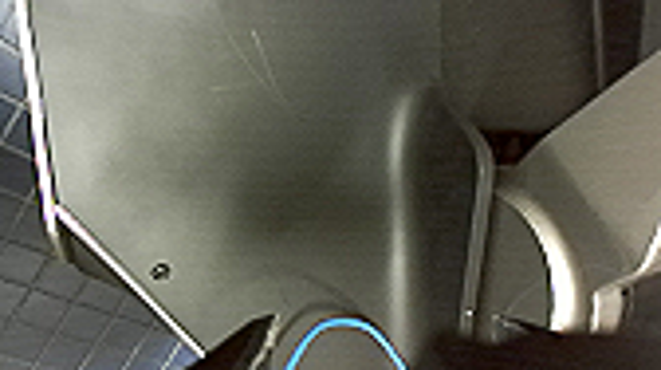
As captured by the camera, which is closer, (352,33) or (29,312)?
(352,33)

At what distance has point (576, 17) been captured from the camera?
29.6cm

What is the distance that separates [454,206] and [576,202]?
0.059m

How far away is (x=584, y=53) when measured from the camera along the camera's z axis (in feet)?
0.993

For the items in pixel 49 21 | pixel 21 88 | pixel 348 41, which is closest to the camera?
pixel 49 21

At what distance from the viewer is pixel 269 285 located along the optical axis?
212 mm

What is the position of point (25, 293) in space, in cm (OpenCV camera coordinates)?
(-37.8, 12.3, 44.0)

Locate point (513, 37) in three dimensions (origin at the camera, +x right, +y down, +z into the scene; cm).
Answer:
(15.1, -12.7, 28.2)

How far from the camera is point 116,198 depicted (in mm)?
178

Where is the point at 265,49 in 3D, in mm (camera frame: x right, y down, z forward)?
(-33, -80, 193)

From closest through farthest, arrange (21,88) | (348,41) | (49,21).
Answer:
(49,21), (348,41), (21,88)

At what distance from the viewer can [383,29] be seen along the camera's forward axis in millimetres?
213

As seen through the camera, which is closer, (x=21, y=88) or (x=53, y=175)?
(x=53, y=175)

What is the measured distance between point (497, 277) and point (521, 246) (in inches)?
1.03

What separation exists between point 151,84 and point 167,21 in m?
0.032

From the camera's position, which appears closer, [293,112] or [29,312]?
[293,112]

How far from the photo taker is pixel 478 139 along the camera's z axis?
197mm

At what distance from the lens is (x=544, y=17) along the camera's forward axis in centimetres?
28.8

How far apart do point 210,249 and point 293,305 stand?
0.062 m

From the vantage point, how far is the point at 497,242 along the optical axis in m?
0.202

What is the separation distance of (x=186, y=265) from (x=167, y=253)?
0.012 meters

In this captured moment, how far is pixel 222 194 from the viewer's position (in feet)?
0.644

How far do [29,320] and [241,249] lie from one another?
0.434m
